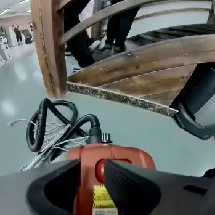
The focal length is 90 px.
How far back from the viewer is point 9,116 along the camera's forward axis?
1.687 feet

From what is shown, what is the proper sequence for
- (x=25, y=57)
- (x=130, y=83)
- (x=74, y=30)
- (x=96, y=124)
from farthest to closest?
(x=25, y=57) > (x=130, y=83) > (x=74, y=30) > (x=96, y=124)

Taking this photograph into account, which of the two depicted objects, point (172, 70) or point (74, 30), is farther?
point (172, 70)

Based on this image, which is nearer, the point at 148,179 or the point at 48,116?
the point at 148,179

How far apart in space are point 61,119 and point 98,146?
1.682ft

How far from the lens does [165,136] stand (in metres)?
0.710

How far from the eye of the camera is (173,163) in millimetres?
549

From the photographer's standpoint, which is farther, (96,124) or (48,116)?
(48,116)

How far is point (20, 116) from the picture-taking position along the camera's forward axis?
549mm

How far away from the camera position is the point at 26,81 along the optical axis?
897mm

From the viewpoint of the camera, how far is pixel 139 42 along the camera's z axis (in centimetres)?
141.3

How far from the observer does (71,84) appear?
826 mm

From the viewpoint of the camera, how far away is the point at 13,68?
114.5 cm

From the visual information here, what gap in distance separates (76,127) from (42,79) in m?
0.892

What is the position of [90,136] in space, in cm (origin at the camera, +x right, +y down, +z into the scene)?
(-5.9, 10.2, 31.2)

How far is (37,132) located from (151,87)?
826 millimetres

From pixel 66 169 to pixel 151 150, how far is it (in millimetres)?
686

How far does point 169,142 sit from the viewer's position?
0.677 m

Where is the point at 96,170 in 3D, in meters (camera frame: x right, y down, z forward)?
(-0.012, 0.085, 0.107)

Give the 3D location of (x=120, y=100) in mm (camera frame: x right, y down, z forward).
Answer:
(121, -63, 872)

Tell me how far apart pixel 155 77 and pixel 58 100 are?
0.806 meters

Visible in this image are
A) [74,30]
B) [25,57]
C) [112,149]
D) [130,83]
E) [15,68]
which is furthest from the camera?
[25,57]

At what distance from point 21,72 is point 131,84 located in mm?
1551
